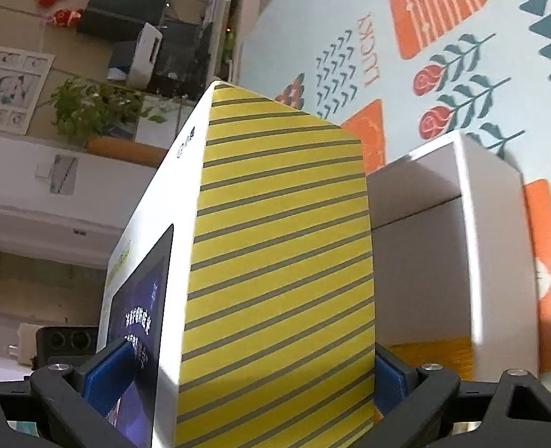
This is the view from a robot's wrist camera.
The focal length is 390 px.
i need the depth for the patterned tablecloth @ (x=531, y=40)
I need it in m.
0.191 meters
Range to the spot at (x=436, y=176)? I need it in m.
0.200 meters
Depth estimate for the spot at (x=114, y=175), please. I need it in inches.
91.4 inches
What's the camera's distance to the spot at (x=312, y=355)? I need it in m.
0.106 meters
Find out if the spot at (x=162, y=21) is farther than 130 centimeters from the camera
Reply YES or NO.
YES
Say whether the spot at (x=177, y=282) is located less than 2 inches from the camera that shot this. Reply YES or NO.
NO
